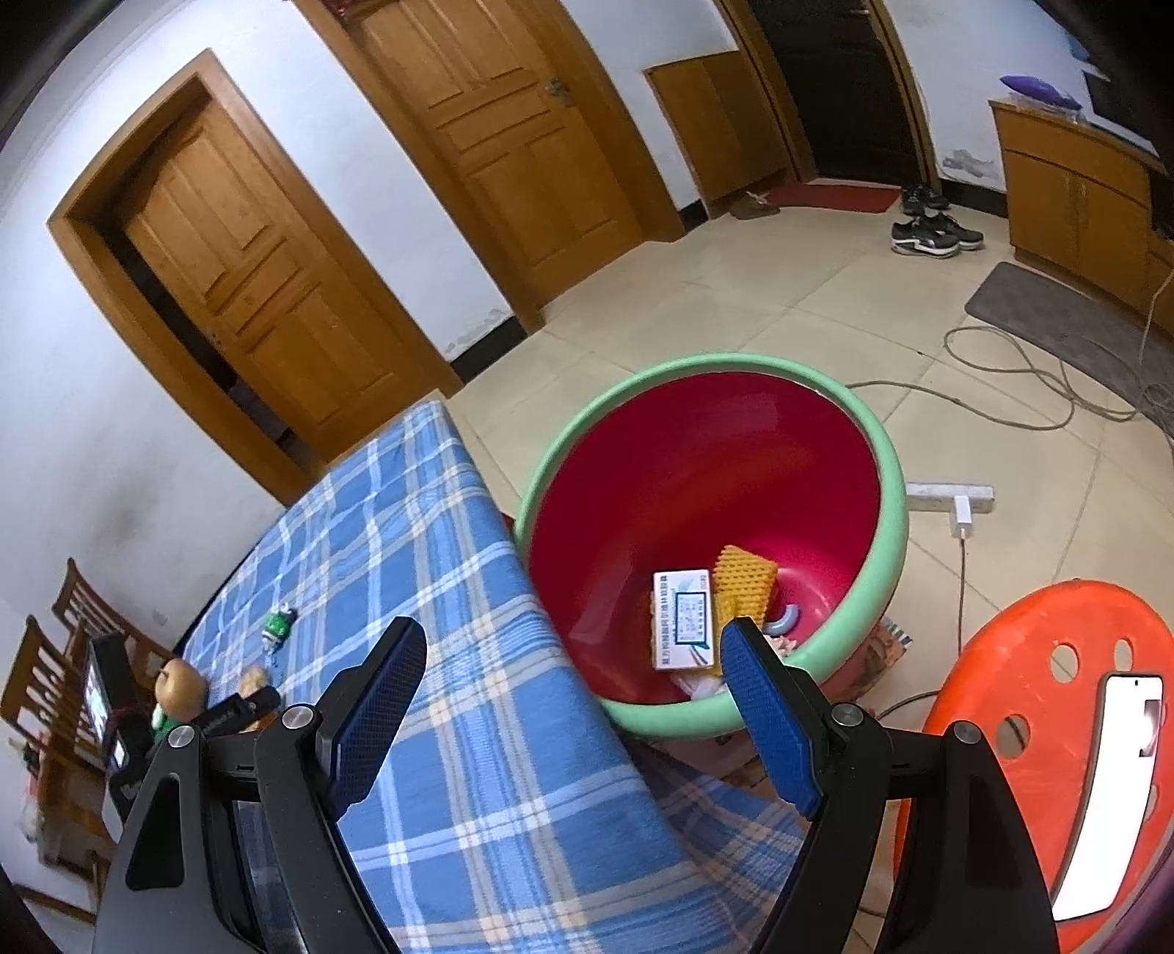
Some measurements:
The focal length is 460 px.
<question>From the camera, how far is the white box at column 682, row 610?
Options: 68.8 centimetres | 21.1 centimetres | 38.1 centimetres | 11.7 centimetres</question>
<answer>38.1 centimetres</answer>
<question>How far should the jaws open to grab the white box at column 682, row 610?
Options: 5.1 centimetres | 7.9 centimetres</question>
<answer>5.1 centimetres</answer>
